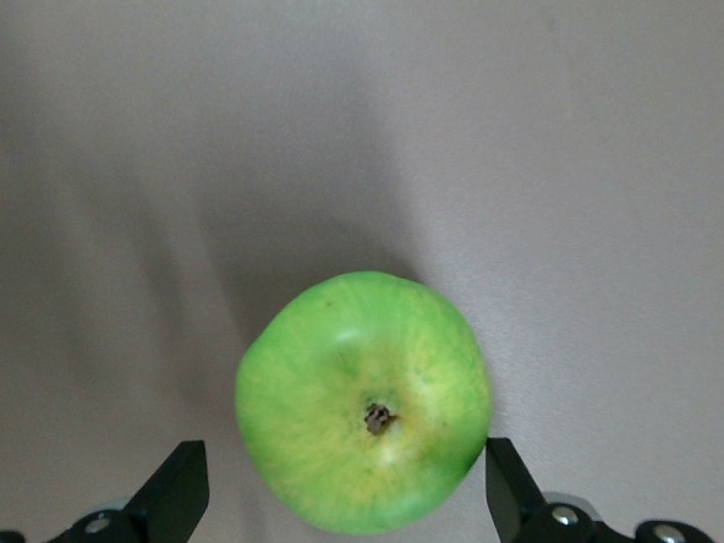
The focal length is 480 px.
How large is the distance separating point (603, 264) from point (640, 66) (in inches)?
3.14

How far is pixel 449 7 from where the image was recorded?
185mm

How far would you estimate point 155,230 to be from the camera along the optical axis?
0.187 metres

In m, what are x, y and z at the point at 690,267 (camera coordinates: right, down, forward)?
(0.128, -0.002, 0.179)

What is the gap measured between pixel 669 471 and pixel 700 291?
0.071 metres

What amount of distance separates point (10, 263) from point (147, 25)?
4.26 inches

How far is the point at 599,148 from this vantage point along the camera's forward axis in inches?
7.15

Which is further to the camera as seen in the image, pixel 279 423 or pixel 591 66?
pixel 591 66

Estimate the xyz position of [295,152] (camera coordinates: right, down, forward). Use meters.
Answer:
(-0.026, -0.046, 0.186)

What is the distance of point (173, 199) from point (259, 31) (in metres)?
0.075

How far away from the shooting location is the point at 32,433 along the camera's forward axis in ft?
0.611

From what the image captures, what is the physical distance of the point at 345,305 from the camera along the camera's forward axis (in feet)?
0.415

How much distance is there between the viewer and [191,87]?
188mm

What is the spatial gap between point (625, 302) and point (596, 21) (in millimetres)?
111

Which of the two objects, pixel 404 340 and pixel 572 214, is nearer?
pixel 404 340

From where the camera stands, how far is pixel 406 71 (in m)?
0.185

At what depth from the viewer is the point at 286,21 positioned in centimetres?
18.7

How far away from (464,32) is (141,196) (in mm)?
142

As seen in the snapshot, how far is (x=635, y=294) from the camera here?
0.179 m

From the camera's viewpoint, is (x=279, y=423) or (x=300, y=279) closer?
(x=279, y=423)

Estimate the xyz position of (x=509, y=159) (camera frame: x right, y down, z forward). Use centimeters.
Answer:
(5.7, -4.4, 18.3)
